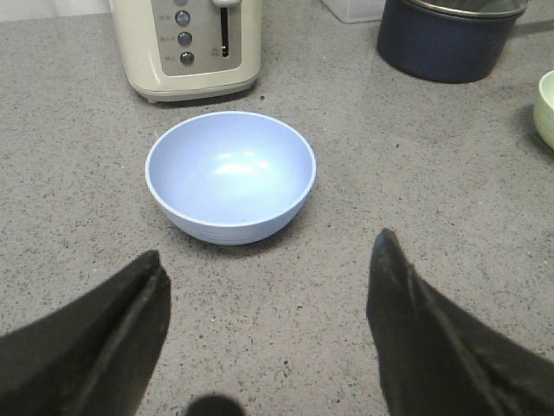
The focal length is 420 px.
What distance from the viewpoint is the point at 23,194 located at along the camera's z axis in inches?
14.86

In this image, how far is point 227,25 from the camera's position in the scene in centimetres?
41.9

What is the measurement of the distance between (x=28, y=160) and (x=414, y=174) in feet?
1.218

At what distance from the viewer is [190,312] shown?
30.5 cm

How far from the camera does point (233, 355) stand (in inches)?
11.19

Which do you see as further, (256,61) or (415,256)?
(256,61)

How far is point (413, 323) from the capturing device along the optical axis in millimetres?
90

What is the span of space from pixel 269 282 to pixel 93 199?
17.6 centimetres

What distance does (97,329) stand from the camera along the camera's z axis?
76mm

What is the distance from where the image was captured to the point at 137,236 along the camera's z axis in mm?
351

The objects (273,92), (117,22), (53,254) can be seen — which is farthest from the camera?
(273,92)

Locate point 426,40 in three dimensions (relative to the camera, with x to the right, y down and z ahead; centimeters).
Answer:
(17.4, -17.4, 50.2)

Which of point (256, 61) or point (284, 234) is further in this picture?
point (256, 61)

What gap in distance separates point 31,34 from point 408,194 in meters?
0.536

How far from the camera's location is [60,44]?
565 mm

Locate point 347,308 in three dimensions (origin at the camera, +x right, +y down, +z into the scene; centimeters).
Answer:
(5.1, 8.7, 31.2)

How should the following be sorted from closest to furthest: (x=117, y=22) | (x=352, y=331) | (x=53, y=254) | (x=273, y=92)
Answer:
(x=352, y=331) → (x=53, y=254) → (x=117, y=22) → (x=273, y=92)

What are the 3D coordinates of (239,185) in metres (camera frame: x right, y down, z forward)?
(-0.035, -0.003, 0.385)

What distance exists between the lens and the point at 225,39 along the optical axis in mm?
430

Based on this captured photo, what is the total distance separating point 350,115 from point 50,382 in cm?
44.7

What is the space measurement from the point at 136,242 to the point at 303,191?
14.4 centimetres

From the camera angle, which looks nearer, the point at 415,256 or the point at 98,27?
the point at 415,256

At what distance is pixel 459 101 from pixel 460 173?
13.0 cm
